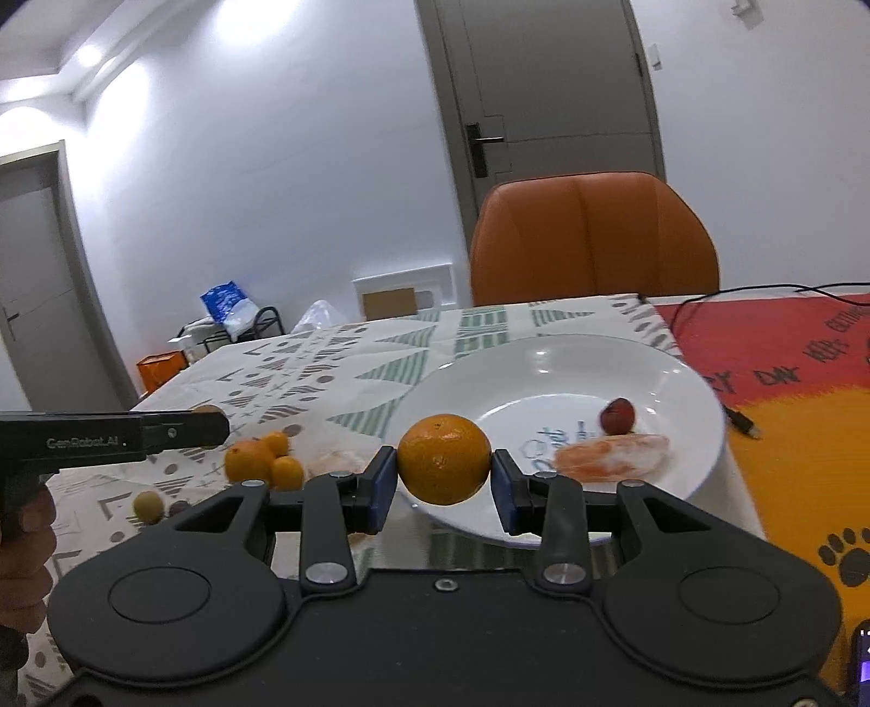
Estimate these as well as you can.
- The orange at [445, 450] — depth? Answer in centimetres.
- 12.0 cm.
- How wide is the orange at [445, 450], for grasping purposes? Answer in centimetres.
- 2.9 cm.
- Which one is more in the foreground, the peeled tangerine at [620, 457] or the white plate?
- The peeled tangerine.
